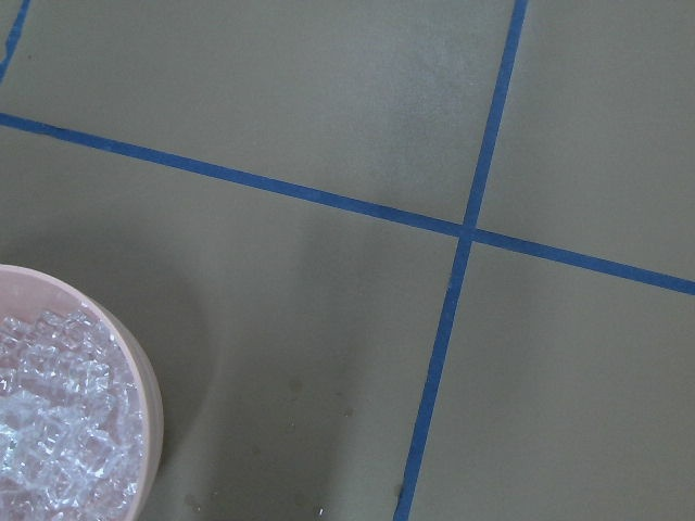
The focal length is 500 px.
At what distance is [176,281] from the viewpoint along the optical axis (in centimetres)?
38.0

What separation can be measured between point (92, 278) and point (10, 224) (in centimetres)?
8.2

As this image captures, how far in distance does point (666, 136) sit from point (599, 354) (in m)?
0.178

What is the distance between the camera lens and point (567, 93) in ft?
1.300

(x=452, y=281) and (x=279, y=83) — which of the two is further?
(x=279, y=83)

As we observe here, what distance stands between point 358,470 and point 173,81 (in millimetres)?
333

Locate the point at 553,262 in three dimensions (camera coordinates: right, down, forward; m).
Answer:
(0.152, 0.002, 0.374)

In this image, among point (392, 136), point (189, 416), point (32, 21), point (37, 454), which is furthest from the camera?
point (32, 21)

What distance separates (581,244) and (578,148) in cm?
7.6

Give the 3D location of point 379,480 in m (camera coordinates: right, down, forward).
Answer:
(0.022, 0.156, 0.352)

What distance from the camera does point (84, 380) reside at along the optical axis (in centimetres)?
33.0

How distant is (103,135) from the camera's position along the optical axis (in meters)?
0.402

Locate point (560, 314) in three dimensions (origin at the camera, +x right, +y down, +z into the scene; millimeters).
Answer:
(155, 41, 368)

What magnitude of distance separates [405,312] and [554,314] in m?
0.109

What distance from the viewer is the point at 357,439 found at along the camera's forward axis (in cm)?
35.7

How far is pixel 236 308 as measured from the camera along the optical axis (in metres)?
0.375

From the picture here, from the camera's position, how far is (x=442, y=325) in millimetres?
369

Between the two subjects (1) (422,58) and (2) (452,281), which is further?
(1) (422,58)

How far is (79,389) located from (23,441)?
0.044 metres

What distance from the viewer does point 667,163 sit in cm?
38.4

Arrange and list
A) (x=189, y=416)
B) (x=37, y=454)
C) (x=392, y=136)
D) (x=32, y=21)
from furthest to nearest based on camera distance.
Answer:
(x=32, y=21), (x=392, y=136), (x=189, y=416), (x=37, y=454)

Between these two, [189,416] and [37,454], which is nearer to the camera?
[37,454]

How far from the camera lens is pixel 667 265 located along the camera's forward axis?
14.63 inches
